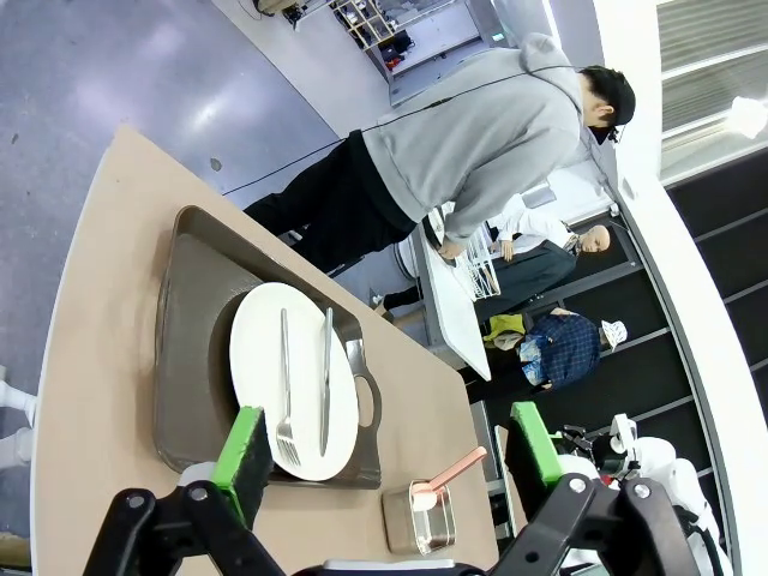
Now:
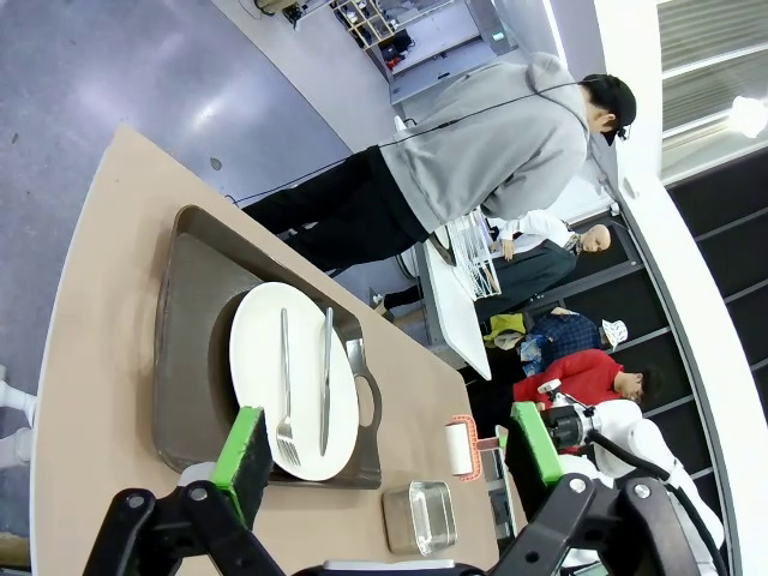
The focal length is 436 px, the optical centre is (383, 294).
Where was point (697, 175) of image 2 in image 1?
[697, 176]
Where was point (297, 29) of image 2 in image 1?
[296, 29]
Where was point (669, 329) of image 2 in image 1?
[668, 330]
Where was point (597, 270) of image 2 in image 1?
[596, 271]
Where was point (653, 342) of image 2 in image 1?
[653, 343]
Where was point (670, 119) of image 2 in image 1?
[669, 120]
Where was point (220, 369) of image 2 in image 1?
[220, 369]
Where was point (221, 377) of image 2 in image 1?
[221, 377]
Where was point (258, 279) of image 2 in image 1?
[258, 279]
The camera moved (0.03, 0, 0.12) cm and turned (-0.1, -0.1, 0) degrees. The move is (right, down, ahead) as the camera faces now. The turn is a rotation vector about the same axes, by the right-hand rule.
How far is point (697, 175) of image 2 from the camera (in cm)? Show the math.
Same point in image 1: (697, 176)
Lens distortion: too large to triangulate
Depth by eye ≈ 355.2 cm
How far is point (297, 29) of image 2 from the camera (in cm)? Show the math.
Same point in image 1: (296, 29)
Lens distortion: too large to triangulate
Depth by eye ≈ 309.2 cm
